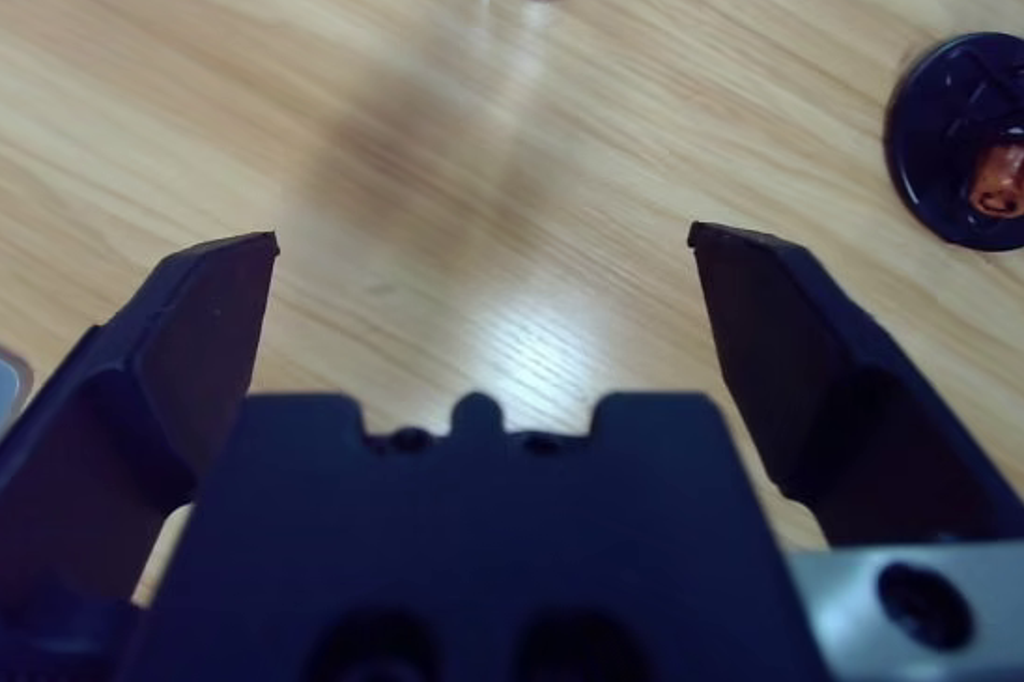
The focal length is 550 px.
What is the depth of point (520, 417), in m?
0.278
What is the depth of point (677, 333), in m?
0.279
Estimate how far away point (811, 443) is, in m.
0.082
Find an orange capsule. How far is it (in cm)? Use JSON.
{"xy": [996, 191], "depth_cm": 24.2}
